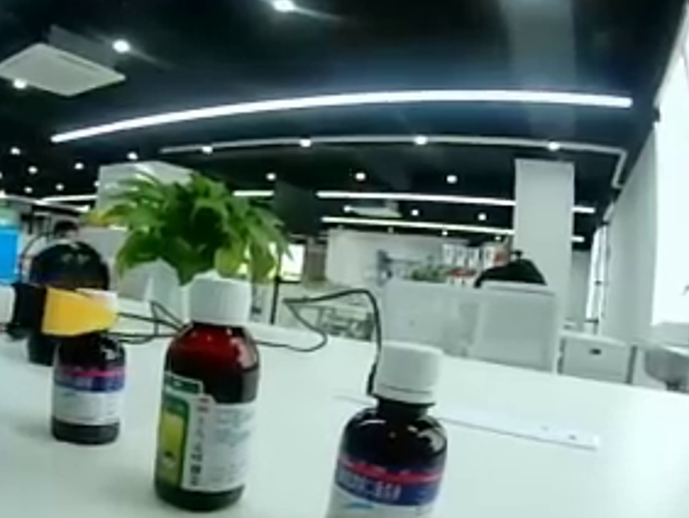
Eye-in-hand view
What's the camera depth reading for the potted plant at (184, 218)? approx. 93.6 cm
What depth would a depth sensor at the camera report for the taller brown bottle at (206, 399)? approx. 22.7 cm
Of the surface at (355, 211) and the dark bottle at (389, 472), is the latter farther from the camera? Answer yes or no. no
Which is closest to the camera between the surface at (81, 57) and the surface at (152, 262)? the surface at (152, 262)
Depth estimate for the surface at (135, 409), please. approx. 37.9 cm
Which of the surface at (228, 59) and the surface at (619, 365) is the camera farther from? the surface at (228, 59)
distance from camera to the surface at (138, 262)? approx. 93.9 cm
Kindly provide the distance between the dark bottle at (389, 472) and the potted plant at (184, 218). approx. 82.3 cm
